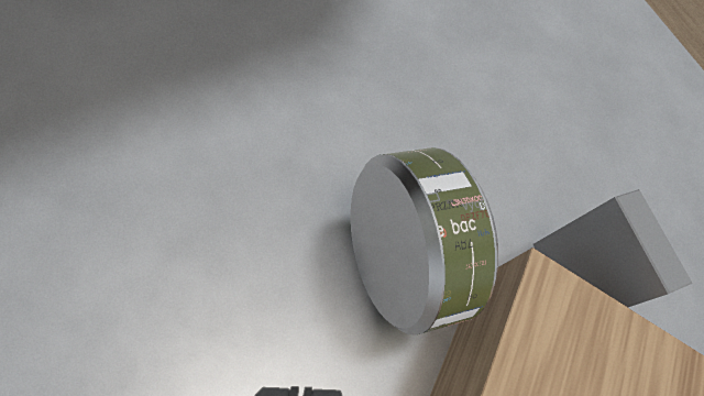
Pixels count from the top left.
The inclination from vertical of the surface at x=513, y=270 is 0 degrees.
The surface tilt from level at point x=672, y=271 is 0 degrees.
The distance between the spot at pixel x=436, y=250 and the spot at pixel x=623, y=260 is 11.9 centimetres.
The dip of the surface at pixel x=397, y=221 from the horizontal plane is 90 degrees.
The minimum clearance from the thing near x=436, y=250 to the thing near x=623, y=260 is 8.1 centimetres.
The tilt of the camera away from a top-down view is 30 degrees.
